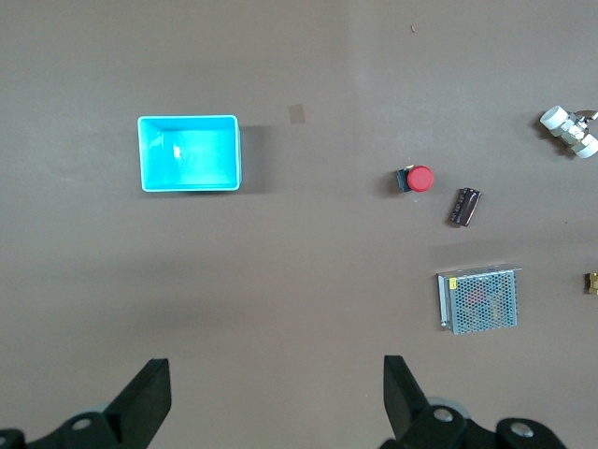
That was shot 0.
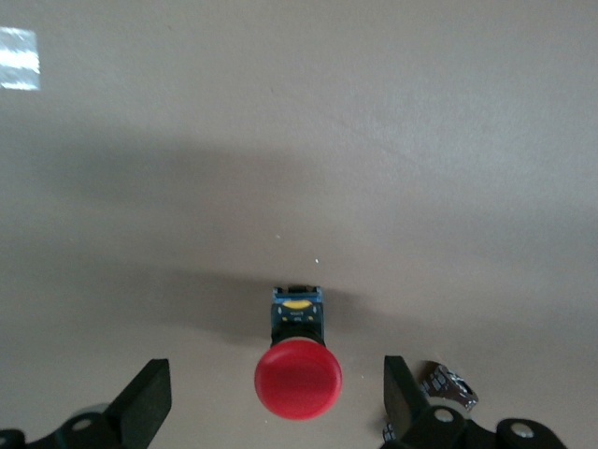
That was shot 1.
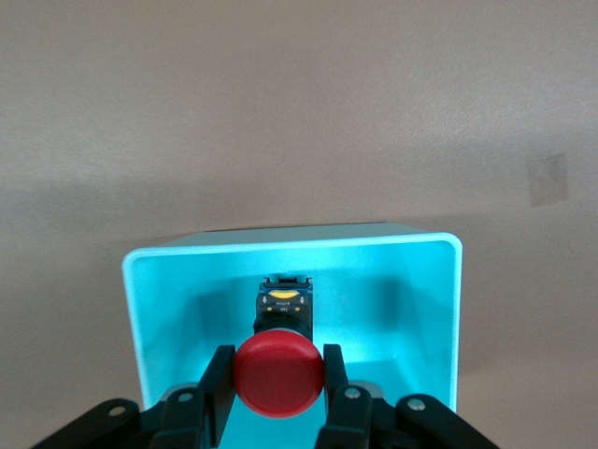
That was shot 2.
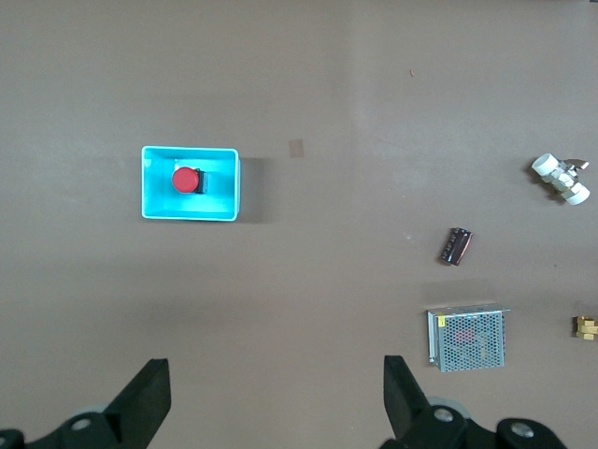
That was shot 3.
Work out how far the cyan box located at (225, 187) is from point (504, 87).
I get 499 mm.
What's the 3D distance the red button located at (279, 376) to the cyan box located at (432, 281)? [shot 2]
Around 86 mm.
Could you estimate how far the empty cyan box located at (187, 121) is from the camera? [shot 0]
Looks like 533 mm.
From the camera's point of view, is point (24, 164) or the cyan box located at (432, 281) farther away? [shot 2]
Point (24, 164) is further.
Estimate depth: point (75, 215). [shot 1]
211 mm from the camera.
